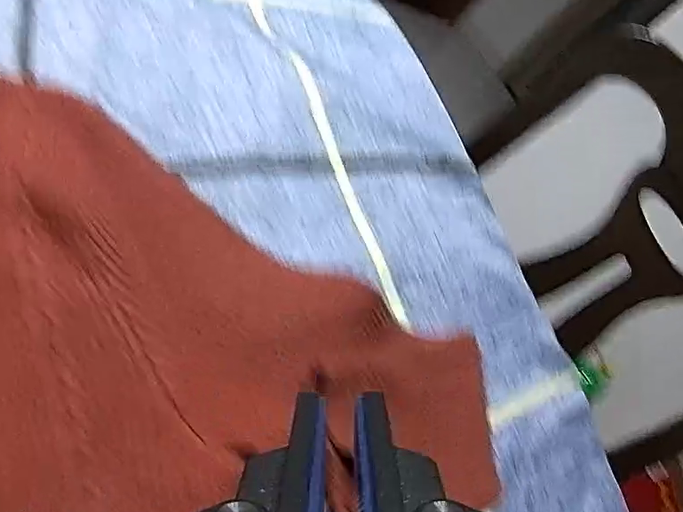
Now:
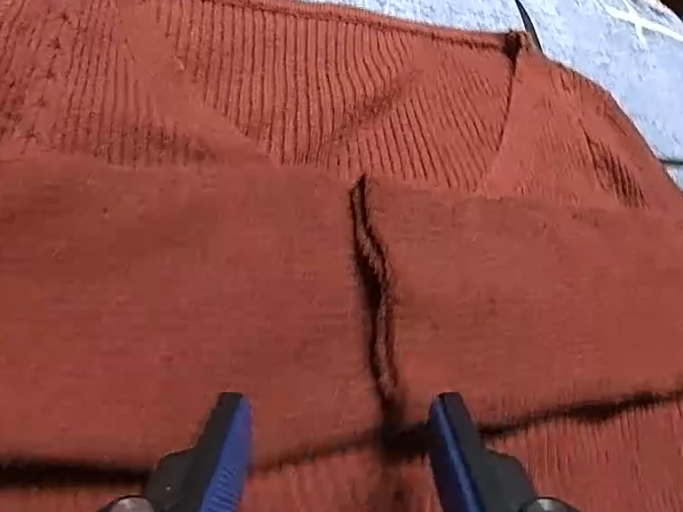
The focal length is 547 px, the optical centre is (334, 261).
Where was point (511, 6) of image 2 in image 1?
[14, 24]
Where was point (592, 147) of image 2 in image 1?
[18, 183]
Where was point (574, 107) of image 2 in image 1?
[23, 135]
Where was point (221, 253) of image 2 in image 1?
out of view
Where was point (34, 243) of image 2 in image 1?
out of view
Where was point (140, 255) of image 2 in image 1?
out of view
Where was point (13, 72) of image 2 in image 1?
out of view
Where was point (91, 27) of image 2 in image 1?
out of view
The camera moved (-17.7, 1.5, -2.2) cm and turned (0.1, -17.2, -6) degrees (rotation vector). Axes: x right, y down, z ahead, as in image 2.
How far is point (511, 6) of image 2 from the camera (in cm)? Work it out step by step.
Same point in image 1: (14, 24)
Lens distortion: too large to triangulate
Estimated depth ≈ 27.9 cm
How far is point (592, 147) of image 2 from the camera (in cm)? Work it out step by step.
Same point in image 1: (18, 183)
Lens distortion: too large to triangulate
Estimated depth ≈ 23.3 cm
